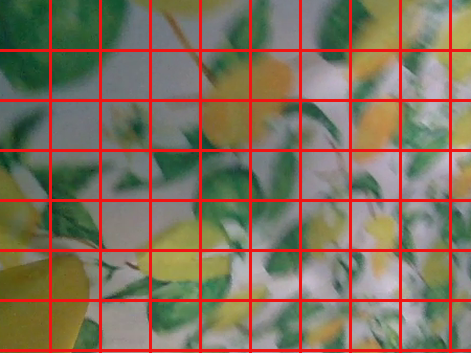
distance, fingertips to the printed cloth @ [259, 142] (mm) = 35
